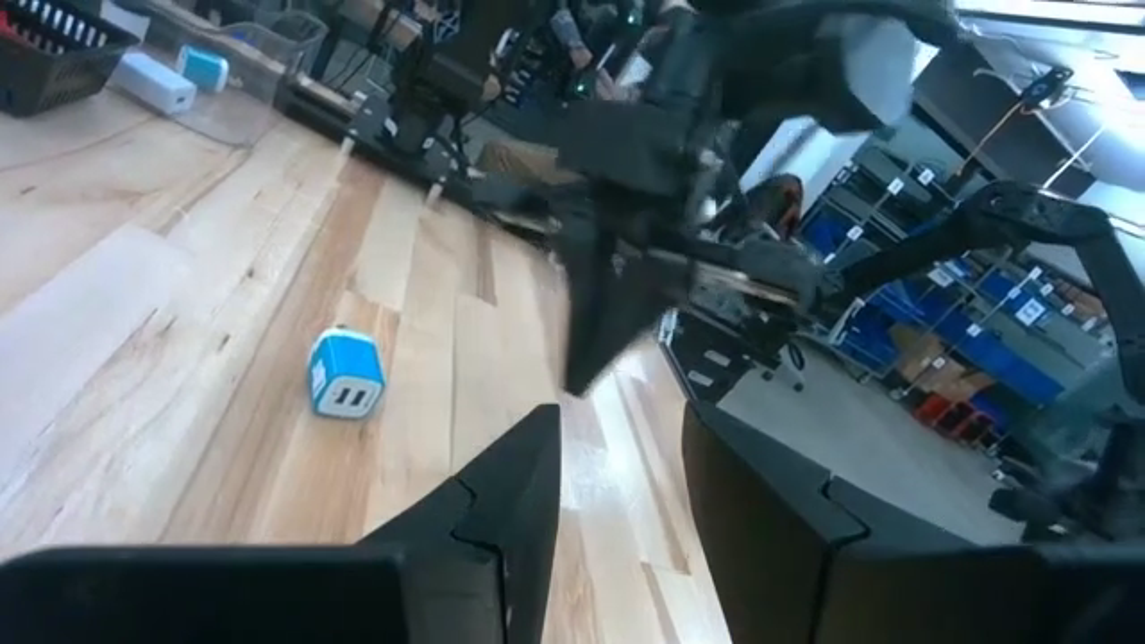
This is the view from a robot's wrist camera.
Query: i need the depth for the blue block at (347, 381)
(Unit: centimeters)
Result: 31.1 centimeters
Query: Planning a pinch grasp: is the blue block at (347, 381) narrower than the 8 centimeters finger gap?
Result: Yes
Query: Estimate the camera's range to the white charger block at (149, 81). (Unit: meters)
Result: 0.462 meters
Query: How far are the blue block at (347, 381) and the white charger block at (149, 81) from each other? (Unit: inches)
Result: 13.9 inches
